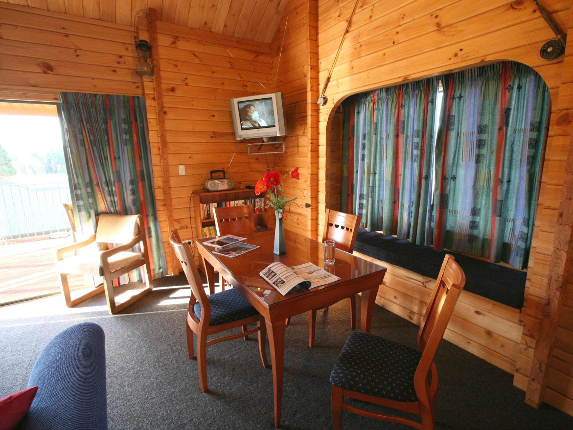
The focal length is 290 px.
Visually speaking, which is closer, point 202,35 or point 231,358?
point 231,358

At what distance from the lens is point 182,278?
350 cm

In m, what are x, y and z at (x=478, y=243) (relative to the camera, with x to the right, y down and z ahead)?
(1.50, 0.22, 2.28)

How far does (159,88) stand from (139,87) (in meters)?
0.22

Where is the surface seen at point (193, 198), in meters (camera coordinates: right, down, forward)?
(-1.12, -0.20, 3.51)

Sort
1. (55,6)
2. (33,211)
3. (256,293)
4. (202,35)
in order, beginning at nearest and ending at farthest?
(256,293) < (55,6) < (202,35) < (33,211)

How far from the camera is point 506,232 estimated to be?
2.11 m

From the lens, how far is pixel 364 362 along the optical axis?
136cm

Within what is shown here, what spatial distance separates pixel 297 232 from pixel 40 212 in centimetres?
373

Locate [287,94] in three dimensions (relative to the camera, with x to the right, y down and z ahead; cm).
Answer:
(1, -149, 360)

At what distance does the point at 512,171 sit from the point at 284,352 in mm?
2066

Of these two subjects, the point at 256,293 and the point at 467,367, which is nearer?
the point at 256,293

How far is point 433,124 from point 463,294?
55.3 inches

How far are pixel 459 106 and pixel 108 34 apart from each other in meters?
3.41

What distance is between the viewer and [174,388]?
184 cm

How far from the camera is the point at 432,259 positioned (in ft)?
7.57

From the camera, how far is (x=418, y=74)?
2.16m

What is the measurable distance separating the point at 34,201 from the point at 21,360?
2.87 metres

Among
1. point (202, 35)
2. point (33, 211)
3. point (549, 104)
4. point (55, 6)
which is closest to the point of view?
point (549, 104)

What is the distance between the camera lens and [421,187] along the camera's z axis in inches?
103

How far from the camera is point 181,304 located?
2.90 meters

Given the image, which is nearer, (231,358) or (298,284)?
(298,284)

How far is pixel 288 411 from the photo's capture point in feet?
5.38
